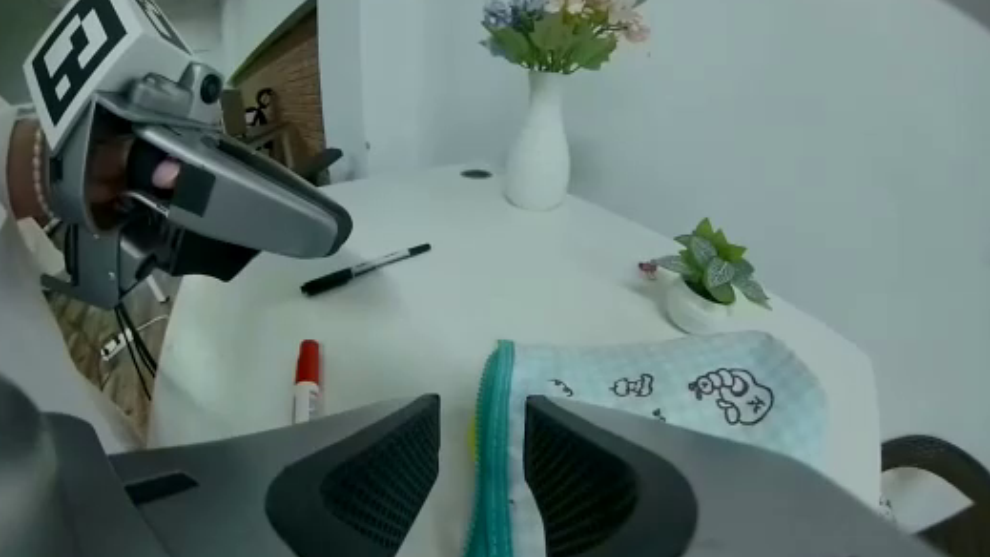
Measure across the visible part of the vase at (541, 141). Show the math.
Real span ≈ 7.2 cm
Opposite edges: (515, 141), (565, 141)
Apparent span = 565 - 515 = 50 px
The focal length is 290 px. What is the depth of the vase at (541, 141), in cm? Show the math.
Distance = focal length * real span / apparent span = 290 * 7.2 / 50 = 41.8 cm
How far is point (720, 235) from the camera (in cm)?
20.5
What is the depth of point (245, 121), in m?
1.175
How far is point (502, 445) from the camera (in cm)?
12.3
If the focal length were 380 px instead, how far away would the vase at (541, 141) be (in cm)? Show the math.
Distance = focal length * real span / apparent span = 380 * 7.2 / 50 = 54.7 cm
